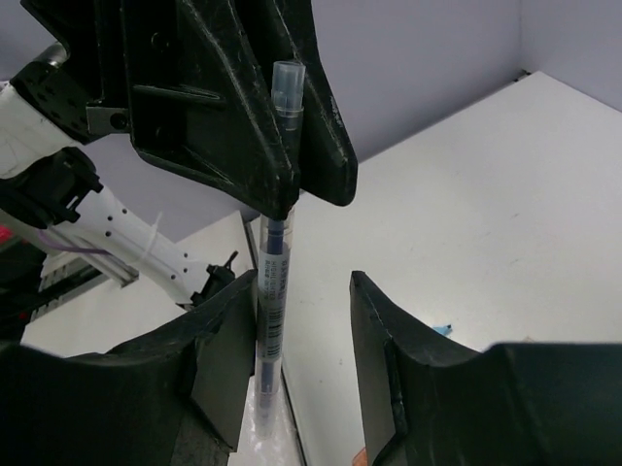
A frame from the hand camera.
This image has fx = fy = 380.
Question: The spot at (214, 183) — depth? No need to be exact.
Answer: 4 inches, roughly.

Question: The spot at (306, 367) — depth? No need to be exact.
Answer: 23 inches, roughly.

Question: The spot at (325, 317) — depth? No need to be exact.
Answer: 25 inches, roughly.

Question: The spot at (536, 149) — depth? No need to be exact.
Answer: 27 inches, roughly.

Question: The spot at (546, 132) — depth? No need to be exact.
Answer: 27 inches, roughly.

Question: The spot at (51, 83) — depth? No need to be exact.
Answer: 9 inches, roughly.

